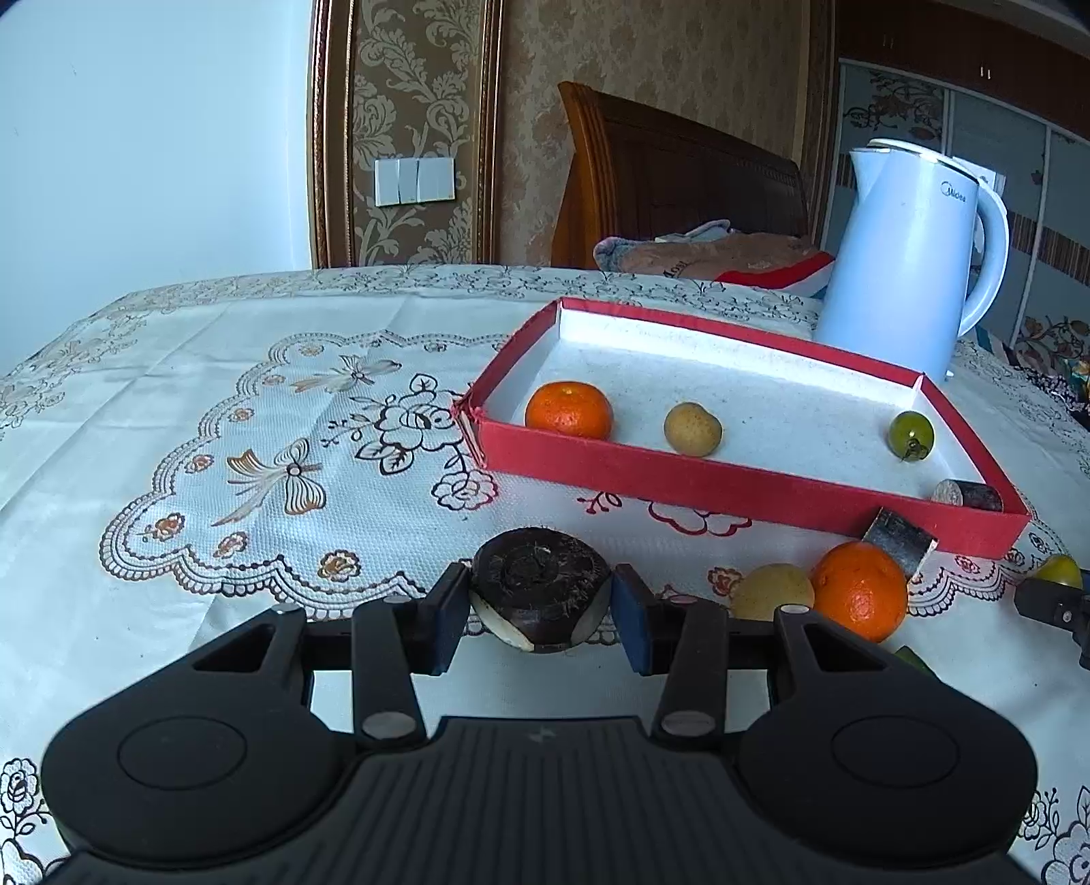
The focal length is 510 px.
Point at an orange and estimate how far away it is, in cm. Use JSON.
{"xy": [860, 588], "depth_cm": 15.5}
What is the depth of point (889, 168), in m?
0.314
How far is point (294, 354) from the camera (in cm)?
36.3
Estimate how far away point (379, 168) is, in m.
0.786
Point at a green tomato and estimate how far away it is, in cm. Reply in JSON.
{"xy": [910, 434], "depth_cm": 26.5}
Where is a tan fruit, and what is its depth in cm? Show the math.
Location: (694, 431)
Edges: (669, 413), (715, 448)
Size in pixels = sqrt((715 - 669)^2 + (448 - 413)^2) = 58 px
Physical size: about 3.1 cm
Depth = focal length * physical size / size in pixels = 510 * 3.1 / 58 = 27.3 cm
